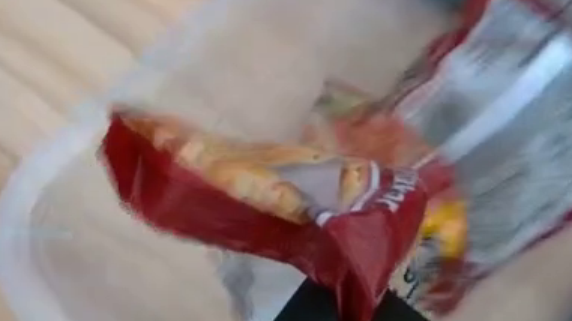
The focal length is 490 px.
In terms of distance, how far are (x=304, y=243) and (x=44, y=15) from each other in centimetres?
30.4

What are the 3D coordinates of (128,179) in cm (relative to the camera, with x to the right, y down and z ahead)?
(-3.4, 0.4, 10.7)

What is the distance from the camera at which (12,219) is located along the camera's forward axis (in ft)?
0.969

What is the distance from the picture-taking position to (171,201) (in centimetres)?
10.4

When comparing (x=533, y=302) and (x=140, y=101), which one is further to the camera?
(x=140, y=101)

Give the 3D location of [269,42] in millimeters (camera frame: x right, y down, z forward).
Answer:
(-10, -74, 316)

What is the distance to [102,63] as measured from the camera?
12.54 inches

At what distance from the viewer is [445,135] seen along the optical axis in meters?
0.200

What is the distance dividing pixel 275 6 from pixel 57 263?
208mm

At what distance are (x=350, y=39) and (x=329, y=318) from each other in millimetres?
261

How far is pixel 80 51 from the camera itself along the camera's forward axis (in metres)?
0.322

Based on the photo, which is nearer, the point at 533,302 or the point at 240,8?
the point at 533,302

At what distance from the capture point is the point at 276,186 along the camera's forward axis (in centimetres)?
10.0

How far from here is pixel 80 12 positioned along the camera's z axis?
1.079 feet

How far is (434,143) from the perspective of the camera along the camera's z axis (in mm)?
201

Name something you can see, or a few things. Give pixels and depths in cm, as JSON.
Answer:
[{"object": "red noodle packet", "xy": [269, 182], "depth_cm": 10.1}]

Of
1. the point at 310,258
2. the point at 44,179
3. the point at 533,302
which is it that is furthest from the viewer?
the point at 44,179

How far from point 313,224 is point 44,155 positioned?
261 mm
